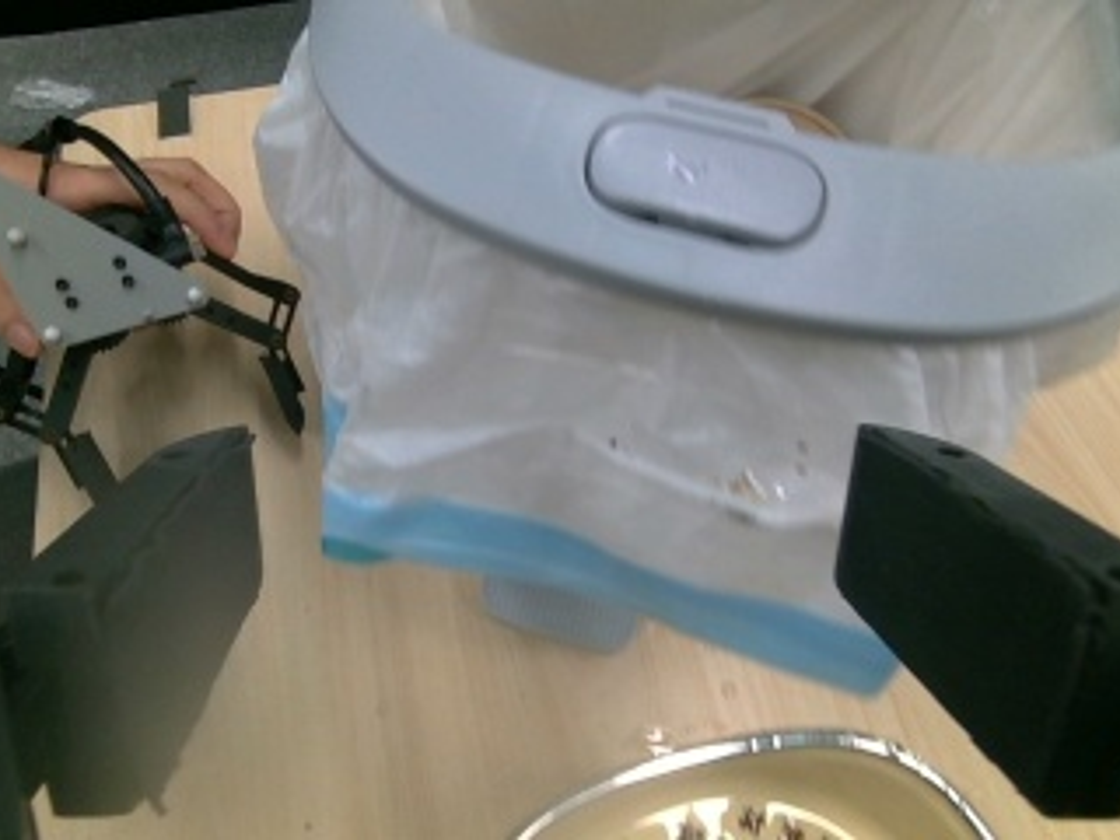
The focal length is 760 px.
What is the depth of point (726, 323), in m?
0.135
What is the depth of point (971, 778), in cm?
31.4
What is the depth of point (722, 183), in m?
0.131
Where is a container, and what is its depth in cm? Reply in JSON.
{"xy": [761, 792], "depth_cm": 21.5}
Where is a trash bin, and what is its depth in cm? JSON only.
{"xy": [761, 194], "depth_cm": 13.1}
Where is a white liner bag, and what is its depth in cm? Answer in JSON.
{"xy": [582, 421], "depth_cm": 16.4}
